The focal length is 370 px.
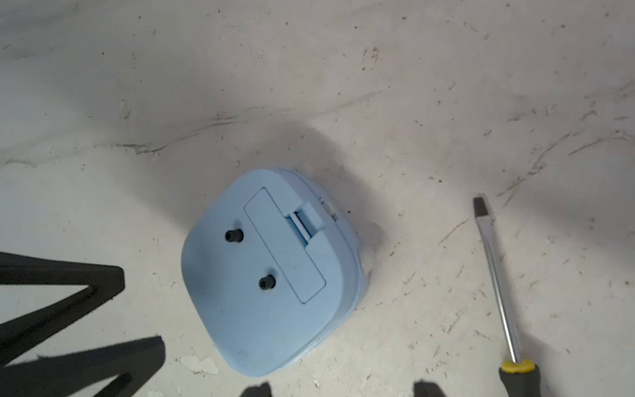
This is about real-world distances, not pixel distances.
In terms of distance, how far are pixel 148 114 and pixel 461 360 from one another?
0.872 feet

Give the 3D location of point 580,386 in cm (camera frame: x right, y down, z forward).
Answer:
(12.1, 8.0, 16.3)

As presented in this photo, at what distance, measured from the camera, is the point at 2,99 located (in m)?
0.377

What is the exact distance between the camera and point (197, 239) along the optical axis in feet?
0.691

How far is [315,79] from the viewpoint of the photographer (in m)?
0.226

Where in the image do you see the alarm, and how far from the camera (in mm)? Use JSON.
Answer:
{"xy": [266, 295], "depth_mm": 190}

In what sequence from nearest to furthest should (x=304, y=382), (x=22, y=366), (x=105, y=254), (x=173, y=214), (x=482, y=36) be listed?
(x=22, y=366) < (x=482, y=36) < (x=304, y=382) < (x=173, y=214) < (x=105, y=254)

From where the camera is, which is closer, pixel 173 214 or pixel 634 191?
pixel 634 191

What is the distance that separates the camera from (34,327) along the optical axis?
0.627 feet

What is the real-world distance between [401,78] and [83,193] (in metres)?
0.275

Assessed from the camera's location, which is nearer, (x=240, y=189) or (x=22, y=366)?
(x=22, y=366)

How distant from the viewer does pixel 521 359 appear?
170mm

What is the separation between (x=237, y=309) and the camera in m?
0.198

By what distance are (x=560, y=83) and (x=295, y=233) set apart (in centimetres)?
14.4

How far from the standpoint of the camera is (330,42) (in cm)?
22.3

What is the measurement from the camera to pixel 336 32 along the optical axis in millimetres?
221

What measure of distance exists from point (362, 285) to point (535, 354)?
0.088 m

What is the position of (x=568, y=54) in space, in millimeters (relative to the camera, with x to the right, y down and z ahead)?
(120, -64, 168)
